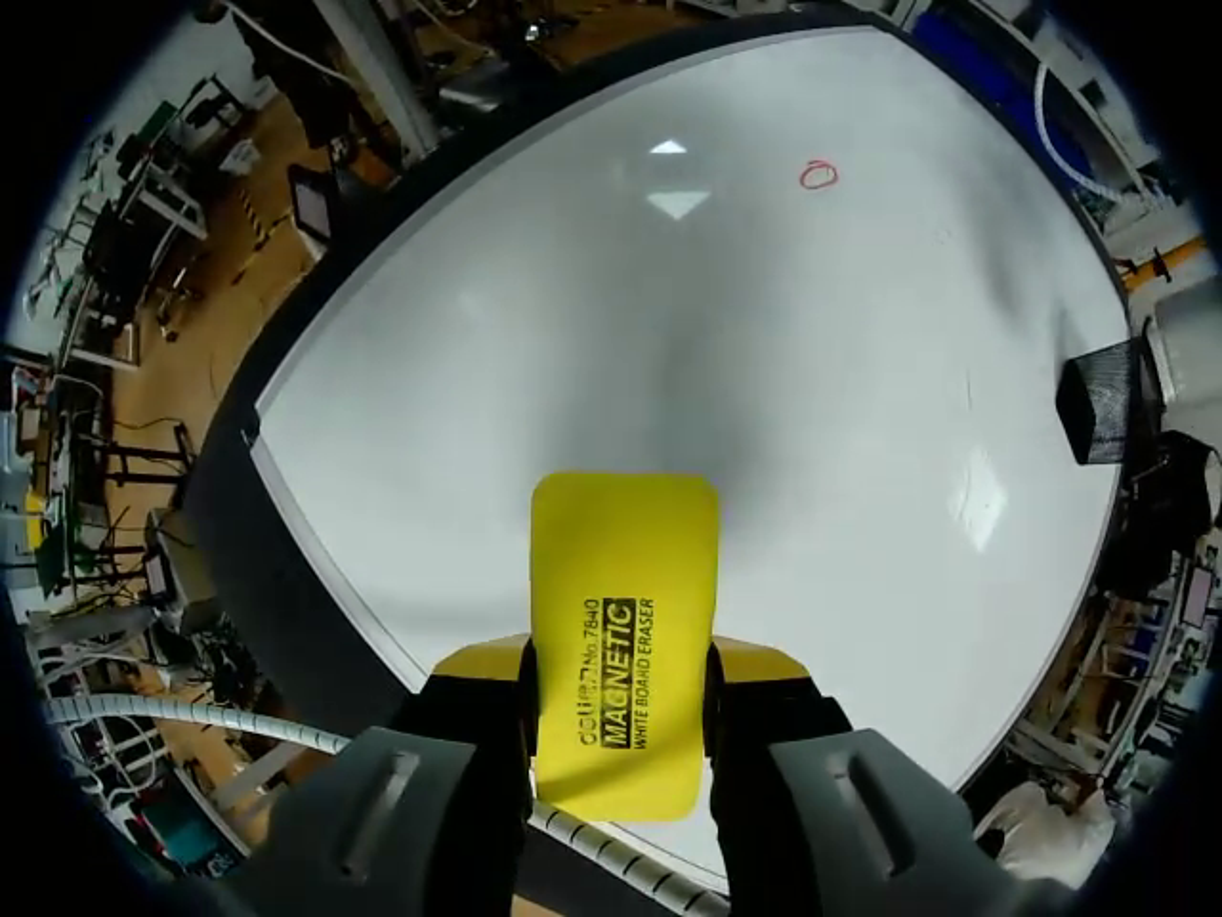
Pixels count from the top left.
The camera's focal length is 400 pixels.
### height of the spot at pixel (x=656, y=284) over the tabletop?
around 0 millimeters

